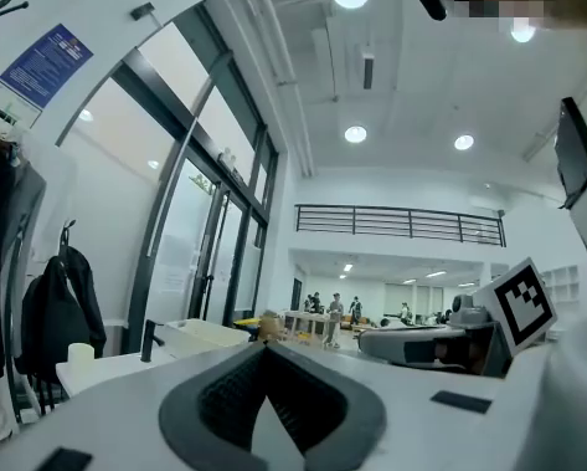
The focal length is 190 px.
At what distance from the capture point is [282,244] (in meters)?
4.255

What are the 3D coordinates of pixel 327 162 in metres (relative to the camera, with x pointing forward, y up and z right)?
(5.564, 2.208, 1.038)

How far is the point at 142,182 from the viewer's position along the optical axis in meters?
1.237

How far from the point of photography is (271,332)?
2774 mm

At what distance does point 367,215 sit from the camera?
4904 mm

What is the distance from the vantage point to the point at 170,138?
4.948 feet

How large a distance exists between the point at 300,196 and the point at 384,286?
3.985 meters

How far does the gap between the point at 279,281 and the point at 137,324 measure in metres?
3.246

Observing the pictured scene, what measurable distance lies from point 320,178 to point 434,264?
13.044 feet

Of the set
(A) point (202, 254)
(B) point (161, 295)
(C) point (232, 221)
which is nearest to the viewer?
(B) point (161, 295)

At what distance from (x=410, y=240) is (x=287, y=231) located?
10.306 ft

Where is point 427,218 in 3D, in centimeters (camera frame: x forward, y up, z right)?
(453.9, 49.7, 352.7)

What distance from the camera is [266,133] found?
3.801m

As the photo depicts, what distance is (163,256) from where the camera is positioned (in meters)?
1.453

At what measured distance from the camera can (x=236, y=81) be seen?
261.9cm

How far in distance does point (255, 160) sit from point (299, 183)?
236.0 cm

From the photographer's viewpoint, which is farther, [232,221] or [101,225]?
[232,221]

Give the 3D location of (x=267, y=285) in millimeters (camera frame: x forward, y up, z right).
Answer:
(3609, -991, -506)

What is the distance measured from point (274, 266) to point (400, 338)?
12.112 ft

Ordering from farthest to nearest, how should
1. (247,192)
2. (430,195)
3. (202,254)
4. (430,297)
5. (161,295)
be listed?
(430,297)
(430,195)
(247,192)
(202,254)
(161,295)

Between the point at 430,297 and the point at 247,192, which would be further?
the point at 430,297

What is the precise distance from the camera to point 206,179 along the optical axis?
2.069 m

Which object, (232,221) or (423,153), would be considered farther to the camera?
(423,153)
